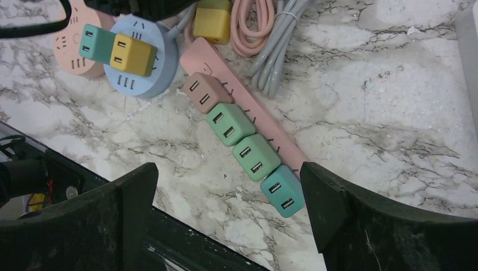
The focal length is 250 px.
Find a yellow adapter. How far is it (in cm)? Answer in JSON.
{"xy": [133, 53], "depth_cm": 28.0}
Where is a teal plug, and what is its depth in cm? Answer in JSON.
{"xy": [281, 187], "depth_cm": 22.2}
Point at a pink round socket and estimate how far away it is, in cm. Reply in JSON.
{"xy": [75, 64], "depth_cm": 36.5}
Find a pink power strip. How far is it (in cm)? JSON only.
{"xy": [203, 60], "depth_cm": 29.0}
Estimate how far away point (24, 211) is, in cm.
47.6
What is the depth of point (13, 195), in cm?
39.4
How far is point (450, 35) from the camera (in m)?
0.228
